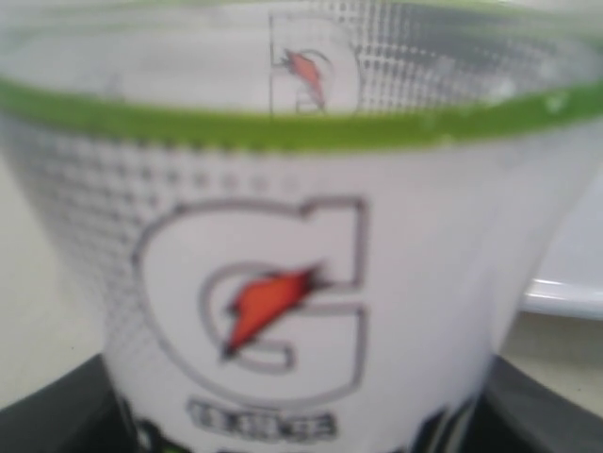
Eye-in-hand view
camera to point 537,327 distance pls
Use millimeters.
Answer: 175 mm.
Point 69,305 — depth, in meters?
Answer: 0.205 m.
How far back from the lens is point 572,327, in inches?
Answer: 6.8 in.
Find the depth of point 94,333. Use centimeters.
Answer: 19.4 cm.
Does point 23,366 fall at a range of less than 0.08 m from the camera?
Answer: No.
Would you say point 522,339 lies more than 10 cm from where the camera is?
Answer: Yes.
